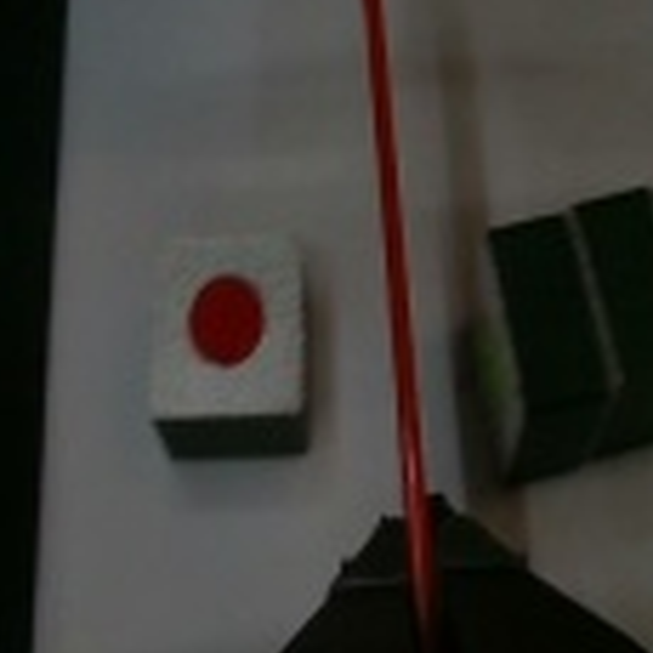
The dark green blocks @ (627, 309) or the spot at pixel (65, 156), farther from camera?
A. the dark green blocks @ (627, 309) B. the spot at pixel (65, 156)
B
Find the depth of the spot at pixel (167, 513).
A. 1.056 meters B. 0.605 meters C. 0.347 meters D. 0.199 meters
D
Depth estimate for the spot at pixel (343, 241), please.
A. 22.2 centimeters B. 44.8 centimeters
A
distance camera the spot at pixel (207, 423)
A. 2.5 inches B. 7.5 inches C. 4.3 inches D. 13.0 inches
B
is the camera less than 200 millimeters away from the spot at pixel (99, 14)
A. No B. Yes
A
